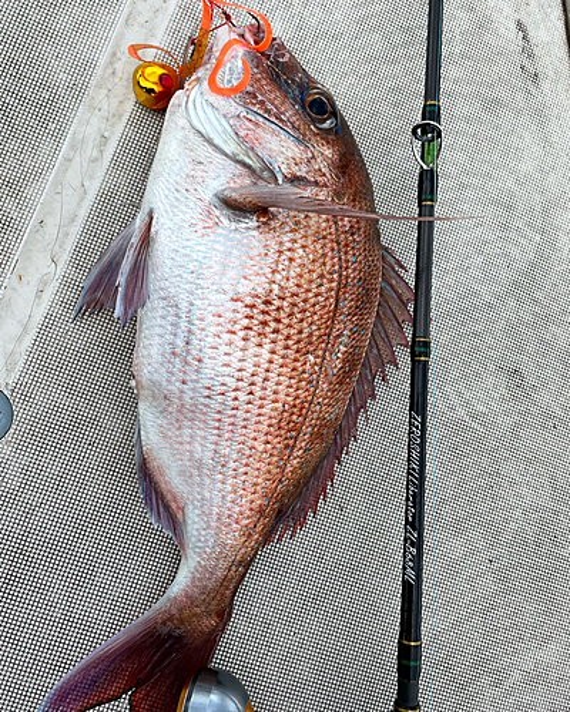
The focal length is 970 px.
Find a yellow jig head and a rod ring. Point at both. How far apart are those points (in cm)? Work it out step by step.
Yellow jig head: pixel (154, 79), depth ≈ 59.9 cm
Rod ring: pixel (426, 138), depth ≈ 57.9 cm
Gap across the image ≈ 17.0 cm
Depth gap = 59.9 − 57.9 = 2.0 cm
Total distance = √(gap across the image² + depth gap²) = √(17.0² + 2.0²) = 17.1 cm
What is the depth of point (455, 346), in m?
0.681
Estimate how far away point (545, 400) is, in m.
0.701
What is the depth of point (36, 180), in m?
0.605
